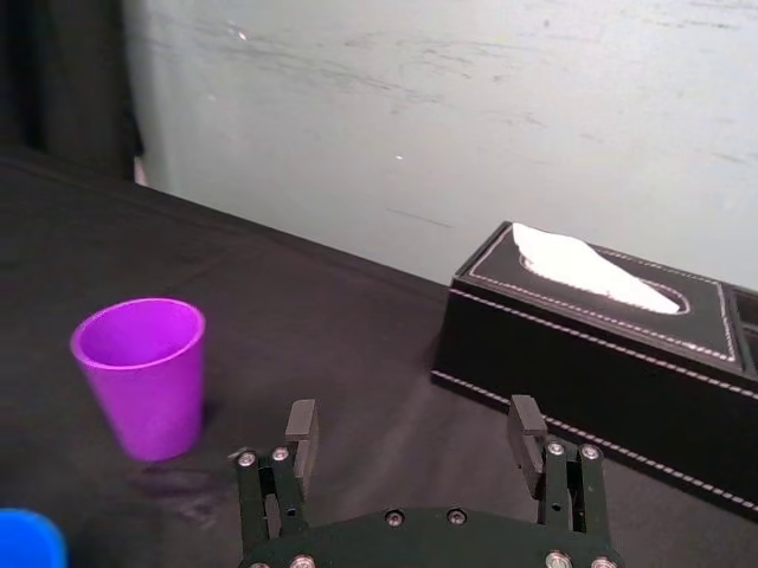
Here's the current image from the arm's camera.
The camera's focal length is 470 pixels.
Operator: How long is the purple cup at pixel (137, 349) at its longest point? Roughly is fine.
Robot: Estimated 9 cm.
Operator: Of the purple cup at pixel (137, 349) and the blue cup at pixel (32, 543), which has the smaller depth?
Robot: That would be the blue cup.
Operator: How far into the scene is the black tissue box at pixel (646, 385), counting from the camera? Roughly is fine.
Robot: Roughly 28 cm from the viewpoint.
